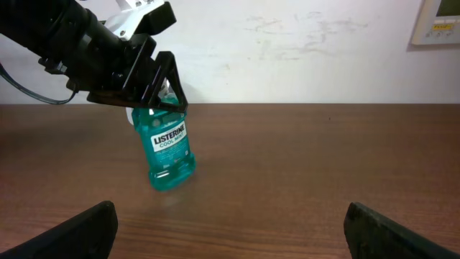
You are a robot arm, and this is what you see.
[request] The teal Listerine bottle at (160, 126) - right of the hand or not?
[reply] no
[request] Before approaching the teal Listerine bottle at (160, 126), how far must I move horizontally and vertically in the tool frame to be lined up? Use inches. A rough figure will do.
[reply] left 4 inches, down 2 inches
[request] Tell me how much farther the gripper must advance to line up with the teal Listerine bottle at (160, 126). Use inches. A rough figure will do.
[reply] 9 inches
